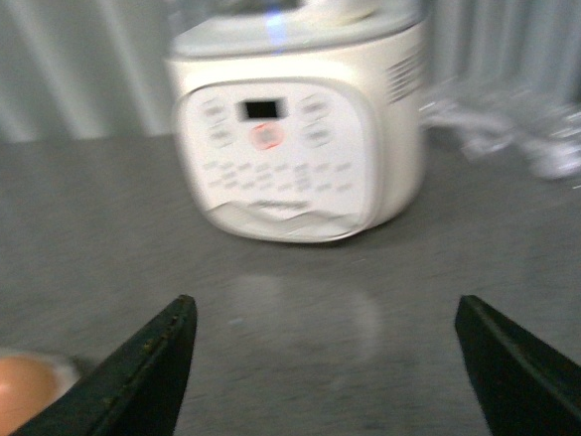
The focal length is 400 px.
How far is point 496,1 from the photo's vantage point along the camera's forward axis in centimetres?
42.5

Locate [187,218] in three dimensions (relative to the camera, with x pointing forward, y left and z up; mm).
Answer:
(428, 112, 0)

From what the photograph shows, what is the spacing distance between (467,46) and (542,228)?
0.854 feet

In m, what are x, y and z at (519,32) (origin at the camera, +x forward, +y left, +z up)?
(0.443, -0.259, 0.210)

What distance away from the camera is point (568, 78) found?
45.7cm

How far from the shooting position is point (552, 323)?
24.5 cm

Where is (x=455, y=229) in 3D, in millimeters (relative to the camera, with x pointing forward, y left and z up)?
(331, -138, -10)

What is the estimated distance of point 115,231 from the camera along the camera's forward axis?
43.3 cm

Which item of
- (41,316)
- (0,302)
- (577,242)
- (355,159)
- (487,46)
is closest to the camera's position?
(355,159)

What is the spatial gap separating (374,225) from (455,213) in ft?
0.252

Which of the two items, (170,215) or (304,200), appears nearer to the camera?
(304,200)

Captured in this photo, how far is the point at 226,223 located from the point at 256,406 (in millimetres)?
154

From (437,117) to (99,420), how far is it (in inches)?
18.81

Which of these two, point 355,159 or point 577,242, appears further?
point 577,242

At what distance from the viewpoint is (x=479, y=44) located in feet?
1.496

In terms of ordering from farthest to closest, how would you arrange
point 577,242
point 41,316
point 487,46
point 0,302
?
point 487,46 > point 0,302 > point 41,316 > point 577,242

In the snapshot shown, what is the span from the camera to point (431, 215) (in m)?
0.352

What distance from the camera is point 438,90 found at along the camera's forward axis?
1.532ft

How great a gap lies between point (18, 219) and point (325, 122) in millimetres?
443

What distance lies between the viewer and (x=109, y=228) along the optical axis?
0.441 m

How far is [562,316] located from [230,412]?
215 mm

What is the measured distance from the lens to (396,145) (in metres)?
0.281

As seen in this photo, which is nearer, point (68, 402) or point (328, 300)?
point (68, 402)
